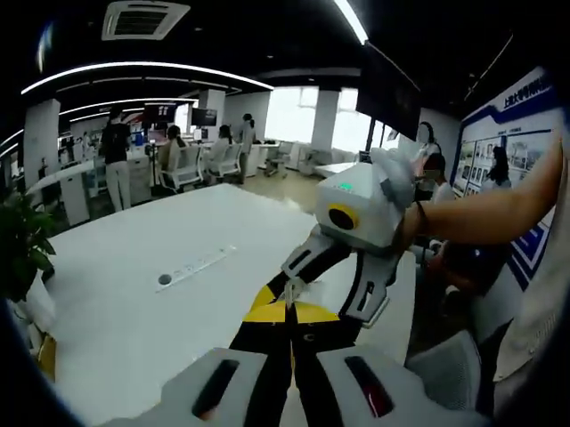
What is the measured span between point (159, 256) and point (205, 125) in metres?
3.46

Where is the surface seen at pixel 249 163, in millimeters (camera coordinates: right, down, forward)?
(-932, -1204, 4366)

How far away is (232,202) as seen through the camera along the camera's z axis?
37.28 inches

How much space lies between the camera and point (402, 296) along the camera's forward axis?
0.45 metres

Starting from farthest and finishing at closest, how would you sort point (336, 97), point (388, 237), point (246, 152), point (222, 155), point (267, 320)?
1. point (336, 97)
2. point (246, 152)
3. point (222, 155)
4. point (388, 237)
5. point (267, 320)

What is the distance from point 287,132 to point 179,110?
424.6cm

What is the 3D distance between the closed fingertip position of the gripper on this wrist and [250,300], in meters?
0.34

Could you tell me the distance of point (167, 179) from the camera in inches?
85.15

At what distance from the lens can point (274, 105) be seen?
211.29 inches

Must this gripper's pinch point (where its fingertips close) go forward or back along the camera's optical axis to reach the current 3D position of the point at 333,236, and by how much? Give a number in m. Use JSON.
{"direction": "forward", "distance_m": 0.050}

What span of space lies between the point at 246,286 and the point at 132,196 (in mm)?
2882

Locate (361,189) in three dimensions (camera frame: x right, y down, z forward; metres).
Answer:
(0.051, -0.017, 0.125)

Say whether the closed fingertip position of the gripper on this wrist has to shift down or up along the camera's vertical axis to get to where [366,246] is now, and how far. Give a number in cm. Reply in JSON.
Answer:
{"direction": "up", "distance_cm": 2.1}

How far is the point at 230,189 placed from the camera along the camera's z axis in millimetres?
1121

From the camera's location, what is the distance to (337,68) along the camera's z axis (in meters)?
3.17

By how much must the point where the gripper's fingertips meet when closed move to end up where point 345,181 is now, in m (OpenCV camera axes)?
(0.044, -0.074, 0.010)

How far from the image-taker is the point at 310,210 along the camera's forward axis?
10.133ft

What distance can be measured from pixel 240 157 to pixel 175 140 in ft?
5.65

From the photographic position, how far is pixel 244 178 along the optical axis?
13.366 feet

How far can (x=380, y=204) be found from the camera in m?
0.12

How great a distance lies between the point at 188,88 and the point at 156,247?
7064mm

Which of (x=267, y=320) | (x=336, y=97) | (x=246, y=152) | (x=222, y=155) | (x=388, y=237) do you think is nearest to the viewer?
(x=267, y=320)

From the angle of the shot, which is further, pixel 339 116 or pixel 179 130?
pixel 339 116

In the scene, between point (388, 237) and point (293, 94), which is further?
point (293, 94)

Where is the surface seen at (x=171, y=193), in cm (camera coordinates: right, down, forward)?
(-181.0, -30.6, 250.4)

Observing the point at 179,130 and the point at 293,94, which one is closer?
the point at 179,130

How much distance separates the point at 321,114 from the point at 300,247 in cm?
547.4
